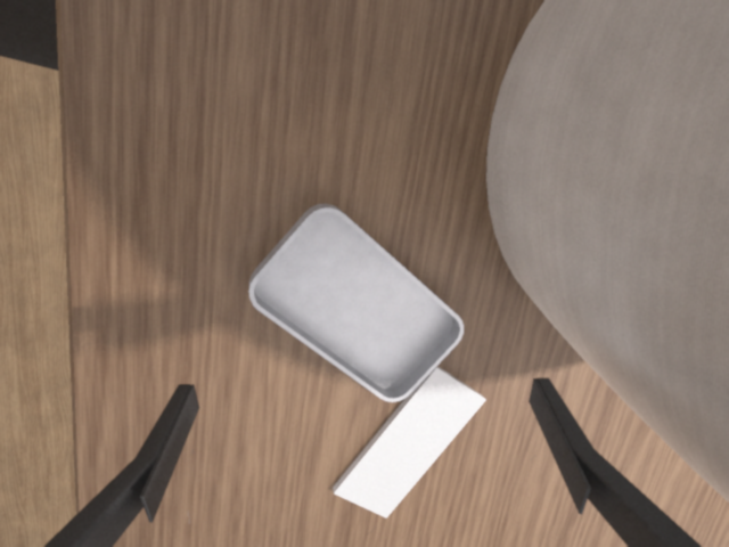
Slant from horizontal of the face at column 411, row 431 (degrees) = 0
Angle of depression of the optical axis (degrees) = 68
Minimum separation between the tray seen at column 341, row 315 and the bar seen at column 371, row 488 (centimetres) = 0.5
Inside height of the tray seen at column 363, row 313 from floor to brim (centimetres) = 0.8
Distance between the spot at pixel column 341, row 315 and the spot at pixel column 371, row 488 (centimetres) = 9.6
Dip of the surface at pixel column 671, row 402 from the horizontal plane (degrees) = 85
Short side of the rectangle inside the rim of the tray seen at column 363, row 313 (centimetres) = 4.8
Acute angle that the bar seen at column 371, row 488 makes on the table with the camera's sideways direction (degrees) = 52
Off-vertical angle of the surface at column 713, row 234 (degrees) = 5
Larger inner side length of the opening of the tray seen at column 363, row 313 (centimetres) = 8.6
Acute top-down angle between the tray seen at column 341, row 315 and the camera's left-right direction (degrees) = 43
